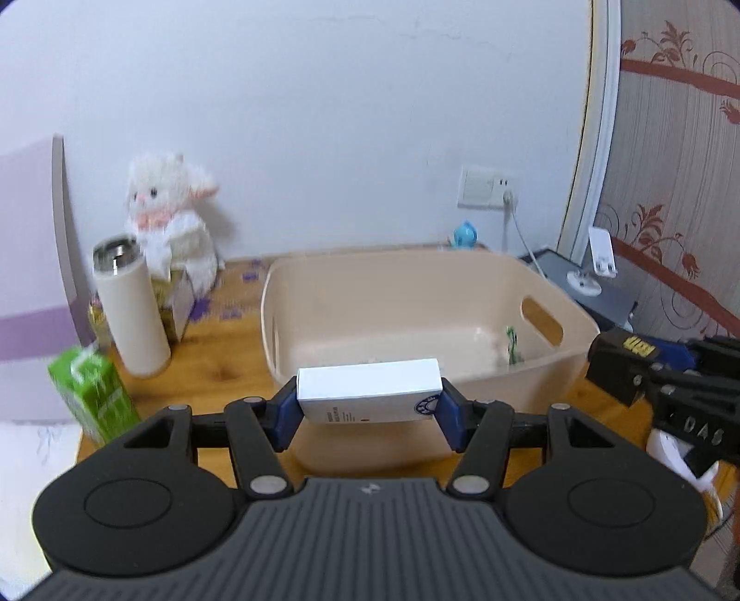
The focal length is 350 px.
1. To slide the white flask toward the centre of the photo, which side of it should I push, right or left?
left
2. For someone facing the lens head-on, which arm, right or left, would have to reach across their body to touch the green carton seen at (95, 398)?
left
